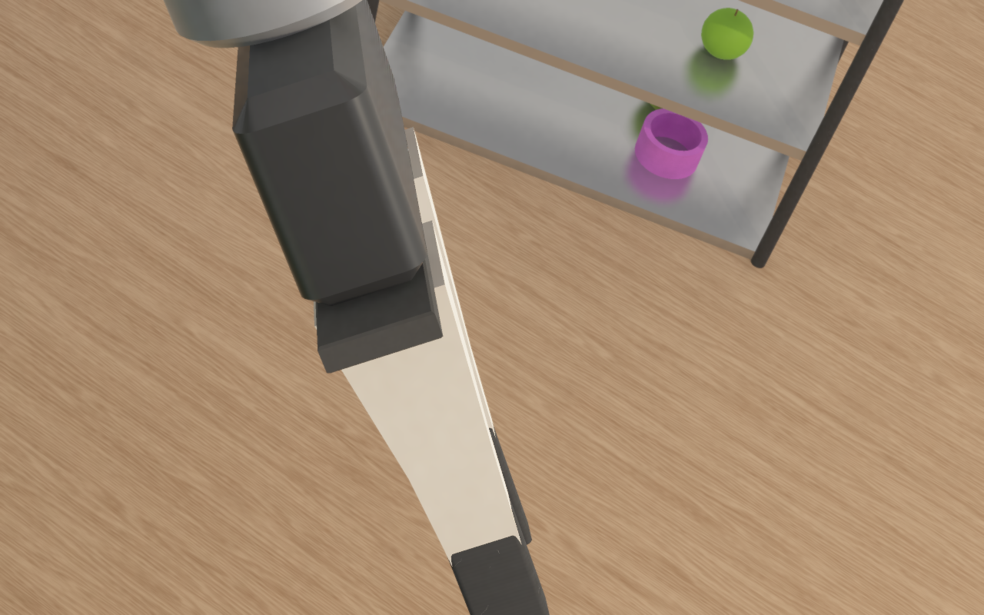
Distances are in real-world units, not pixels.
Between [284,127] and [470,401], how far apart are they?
8.3 centimetres

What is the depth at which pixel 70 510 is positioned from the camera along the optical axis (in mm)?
1696

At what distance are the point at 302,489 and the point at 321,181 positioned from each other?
1532mm

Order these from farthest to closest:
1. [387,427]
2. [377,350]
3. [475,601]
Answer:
[475,601] → [387,427] → [377,350]

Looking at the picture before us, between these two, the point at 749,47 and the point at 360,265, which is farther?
the point at 749,47

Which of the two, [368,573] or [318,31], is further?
[368,573]

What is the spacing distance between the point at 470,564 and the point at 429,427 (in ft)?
0.149

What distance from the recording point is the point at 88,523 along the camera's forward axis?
5.545 ft

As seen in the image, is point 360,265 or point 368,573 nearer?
point 360,265

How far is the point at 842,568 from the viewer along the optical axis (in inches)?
73.26

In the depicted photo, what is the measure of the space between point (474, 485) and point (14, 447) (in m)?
1.493

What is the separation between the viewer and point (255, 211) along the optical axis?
2028mm

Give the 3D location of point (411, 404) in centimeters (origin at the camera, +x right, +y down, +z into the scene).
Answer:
(-1.7, 2.0, 32.0)

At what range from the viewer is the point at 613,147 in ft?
7.294

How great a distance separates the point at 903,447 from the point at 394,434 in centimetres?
177.2

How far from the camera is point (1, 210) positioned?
194.1 centimetres

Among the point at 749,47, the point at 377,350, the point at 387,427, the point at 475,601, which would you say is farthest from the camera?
the point at 749,47

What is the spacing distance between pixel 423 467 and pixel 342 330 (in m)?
0.065

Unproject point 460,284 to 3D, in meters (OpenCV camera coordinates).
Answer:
(-0.041, -0.031, 2.022)

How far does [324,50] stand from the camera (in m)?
0.277

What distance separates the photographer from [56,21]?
217.5 cm

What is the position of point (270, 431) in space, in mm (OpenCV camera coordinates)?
(-261, 147, 1815)

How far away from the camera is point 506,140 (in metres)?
2.187
